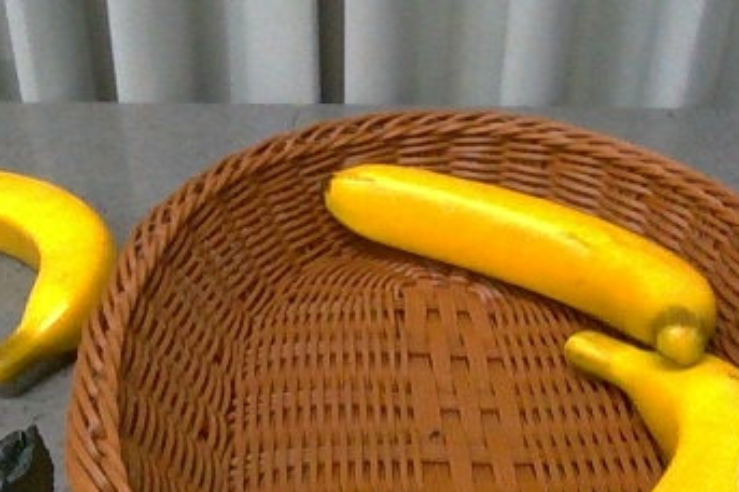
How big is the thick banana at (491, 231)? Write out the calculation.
True size ≈ 17.4 cm
Endpoints: (342, 171), (714, 321)
Apparent size = √((714 − 342)² + (321 − 171)²) = 401 px
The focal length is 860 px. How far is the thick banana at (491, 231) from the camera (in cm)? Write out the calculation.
Depth = focal length × true size / apparent size = 860 × 17.4 / 401 = 37.3 cm
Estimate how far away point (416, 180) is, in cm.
39.8
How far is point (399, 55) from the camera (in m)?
0.645
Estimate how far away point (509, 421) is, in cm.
32.2
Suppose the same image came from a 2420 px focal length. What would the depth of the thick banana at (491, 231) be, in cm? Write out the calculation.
Depth = focal length × true size / apparent size = 2420 × 17.4 / 401 = 105.0 cm
